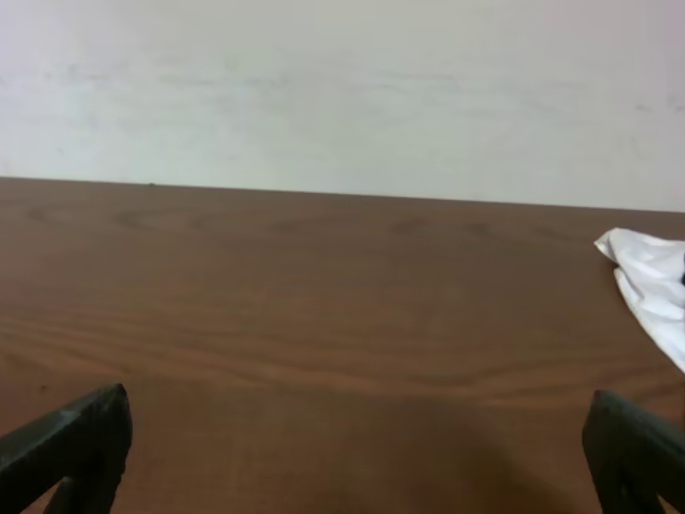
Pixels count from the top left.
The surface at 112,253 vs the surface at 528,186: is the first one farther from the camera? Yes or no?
No.
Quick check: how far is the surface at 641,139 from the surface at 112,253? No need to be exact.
62 cm.
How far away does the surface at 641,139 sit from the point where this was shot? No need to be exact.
54 cm.
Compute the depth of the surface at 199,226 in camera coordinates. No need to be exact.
54 cm.
